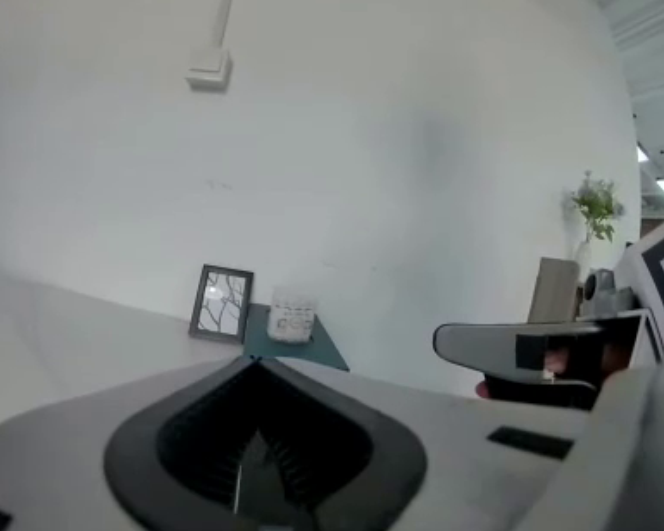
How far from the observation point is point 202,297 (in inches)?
18.92

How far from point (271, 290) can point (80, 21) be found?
90.2 centimetres

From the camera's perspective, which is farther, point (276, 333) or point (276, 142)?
point (276, 142)

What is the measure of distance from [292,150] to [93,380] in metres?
0.547

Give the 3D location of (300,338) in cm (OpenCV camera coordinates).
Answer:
(-4.7, 11.8, 41.6)

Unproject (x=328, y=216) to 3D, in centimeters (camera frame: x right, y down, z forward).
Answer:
(-0.5, -10.5, 55.9)

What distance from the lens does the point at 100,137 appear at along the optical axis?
388 mm

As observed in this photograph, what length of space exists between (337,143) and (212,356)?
49.7cm

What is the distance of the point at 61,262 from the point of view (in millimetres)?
408

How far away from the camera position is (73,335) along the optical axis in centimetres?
30.9

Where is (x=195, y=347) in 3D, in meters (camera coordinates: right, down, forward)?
(-0.242, 0.159, 0.430)

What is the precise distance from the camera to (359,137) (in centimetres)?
54.8

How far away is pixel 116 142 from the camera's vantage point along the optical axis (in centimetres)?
40.3

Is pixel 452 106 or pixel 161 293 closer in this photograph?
pixel 161 293

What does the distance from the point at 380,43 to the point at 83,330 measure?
91.2 centimetres

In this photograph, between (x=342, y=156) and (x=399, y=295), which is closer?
(x=342, y=156)

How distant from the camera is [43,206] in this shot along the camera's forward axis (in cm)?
36.9

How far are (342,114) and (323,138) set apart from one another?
74mm

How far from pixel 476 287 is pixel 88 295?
973 millimetres

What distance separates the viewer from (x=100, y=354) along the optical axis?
11.94 inches

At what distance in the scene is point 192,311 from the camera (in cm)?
46.5
